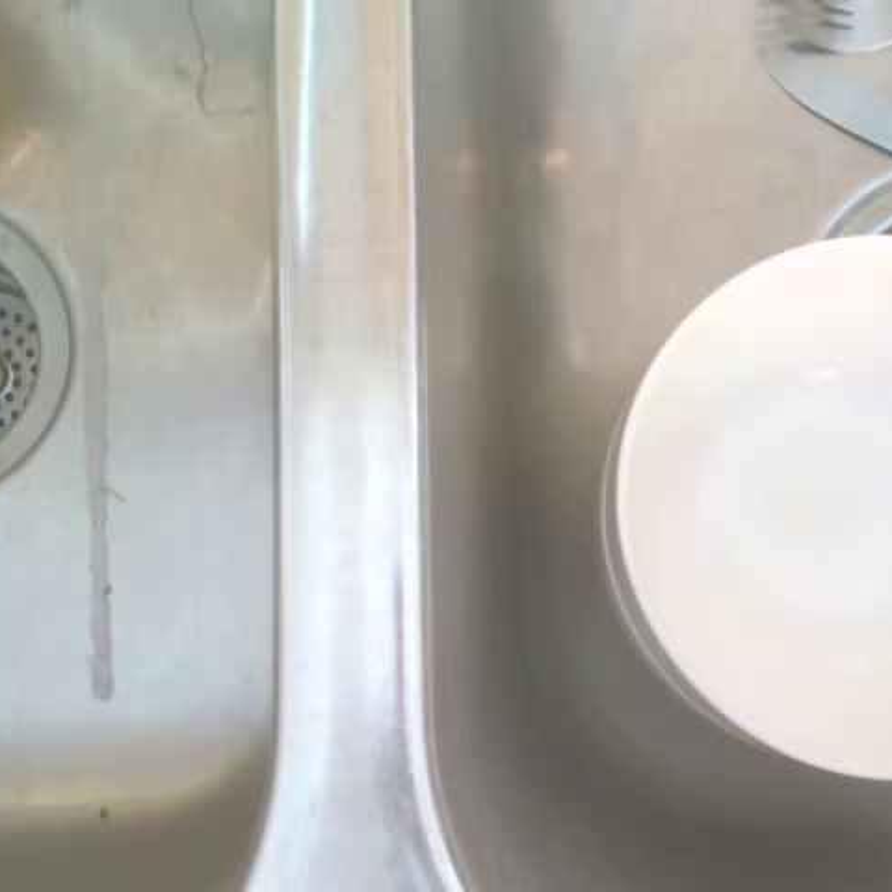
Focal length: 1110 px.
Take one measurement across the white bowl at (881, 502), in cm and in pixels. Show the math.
Real span ≈ 15.4 cm
Opposite edges: (876, 236), (876, 779)
Span in pixels = 779 - 236 = 543 px
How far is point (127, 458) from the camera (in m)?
0.415
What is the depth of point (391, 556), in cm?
22.1
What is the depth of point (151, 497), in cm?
41.4
